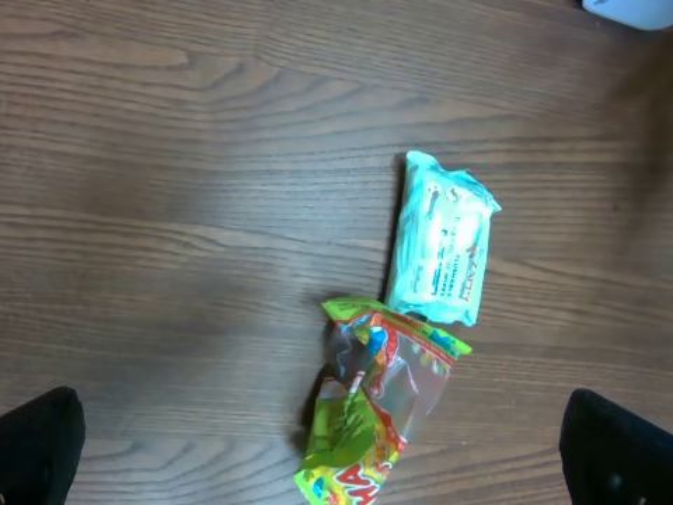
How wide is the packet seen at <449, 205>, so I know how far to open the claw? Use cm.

6.9cm.

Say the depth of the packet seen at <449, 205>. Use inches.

13.2in.

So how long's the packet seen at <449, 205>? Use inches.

4.5in.

